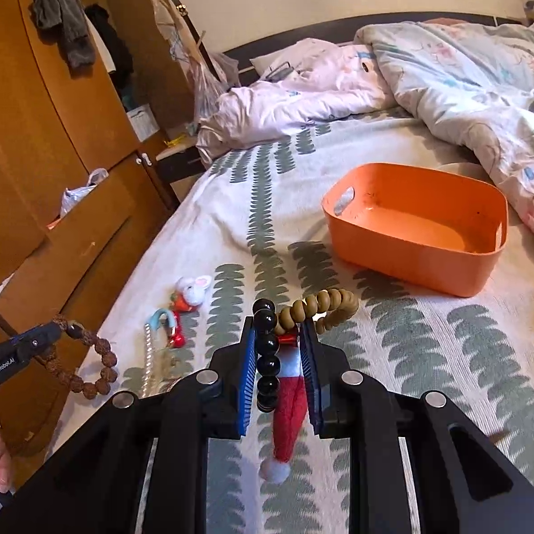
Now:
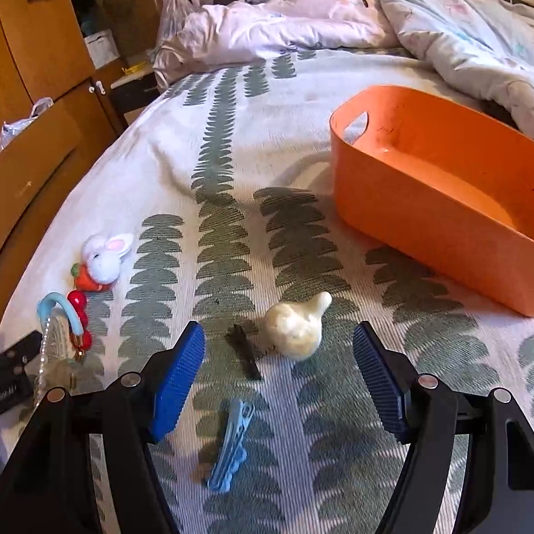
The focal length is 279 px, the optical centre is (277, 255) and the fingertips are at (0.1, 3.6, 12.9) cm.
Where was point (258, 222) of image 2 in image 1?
[291, 264]
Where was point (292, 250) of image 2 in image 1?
[311, 278]
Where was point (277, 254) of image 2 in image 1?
[303, 281]
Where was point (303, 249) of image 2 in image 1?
[317, 276]
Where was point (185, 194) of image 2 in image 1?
[243, 250]
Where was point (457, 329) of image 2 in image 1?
[408, 312]
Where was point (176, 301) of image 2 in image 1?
[243, 313]
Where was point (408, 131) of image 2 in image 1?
[385, 193]
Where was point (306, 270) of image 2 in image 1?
[319, 288]
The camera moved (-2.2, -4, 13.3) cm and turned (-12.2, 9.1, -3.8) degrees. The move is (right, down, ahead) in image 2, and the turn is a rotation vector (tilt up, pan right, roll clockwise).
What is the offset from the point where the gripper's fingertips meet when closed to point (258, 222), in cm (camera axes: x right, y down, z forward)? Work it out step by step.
In image 1: (291, 264)
Lens distortion: small
With the camera's turn undone = (291, 264) rotated by (12.2, -9.1, 3.8) degrees = (248, 203)
Disparity in y = 203 - 222 = -19 px
Pixels from centre = 203 - 255 = -52 px
Depth = (focal length × move down - pixels from centre × move ahead) / disparity = (279 × (-4) - (-52) × 13.3) / (-19) = (-1116 - (-691.6)) / (-19) = -424.4 / (-19) = 22.3 cm
Right of the camera = (x - centre x) × depth / focal length = (258 - 277) × 22.3 / 279 = -1.5 cm
Down from the camera = (y - centre y) × depth / focal length = (222 - 255) × 22.3 / 279 = -2.6 cm
From the fingertips = (right, down, depth) - fingertips = (-1.5, -2.6, 22.3) - (0.1, 3.6, 12.9) = (-1.6, -6.2, 9.4) cm
Between the fingers? no
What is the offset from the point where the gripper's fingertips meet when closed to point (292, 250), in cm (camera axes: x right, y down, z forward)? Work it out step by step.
In image 1: (311, 278)
Lens distortion: small
With the camera's turn undone = (311, 278) rotated by (12.2, -9.1, 3.8) degrees = (267, 219)
Disparity in y = 219 - 250 = -31 px
Pixels from centre = 219 - 255 = -36 px
Depth = (focal length × move down - pixels from centre × move ahead) / disparity = (279 × (-4) - (-36) × 13.3) / (-31) = (-1116 - (-478.8)) / (-31) = -637.2 / (-31) = 20.6 cm
Right of the camera = (x - centre x) × depth / focal length = (292 - 277) × 20.6 / 279 = 1.1 cm
Down from the camera = (y - centre y) × depth / focal length = (250 - 255) × 20.6 / 279 = -0.4 cm
From the fingertips = (right, down, depth) - fingertips = (1.1, -0.4, 20.6) - (0.1, 3.6, 12.9) = (1.0, -4.0, 7.7) cm
Between the fingers? no
